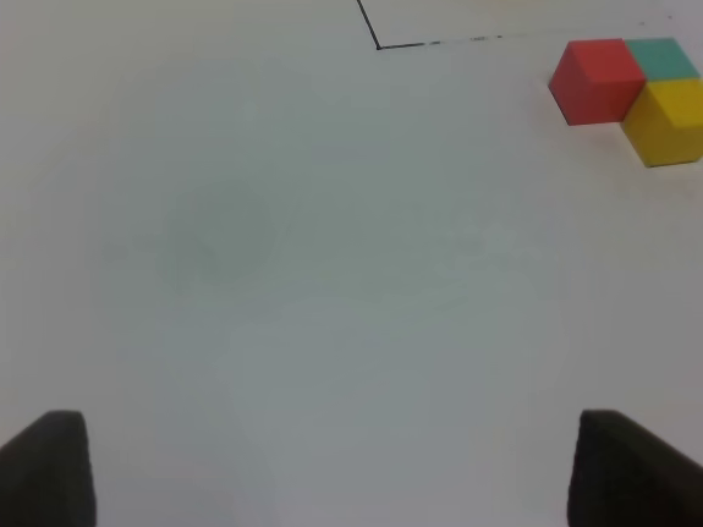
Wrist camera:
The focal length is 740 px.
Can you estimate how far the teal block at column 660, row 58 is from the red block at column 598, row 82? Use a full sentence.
A straight line from the red block at column 598, row 82 to the teal block at column 660, row 58 would be 2.0 inches long.
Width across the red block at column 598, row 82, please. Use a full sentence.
The red block at column 598, row 82 is roughly 2.4 inches across.
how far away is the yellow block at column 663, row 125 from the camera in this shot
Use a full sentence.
The distance from the camera to the yellow block at column 663, row 125 is 17.6 inches.
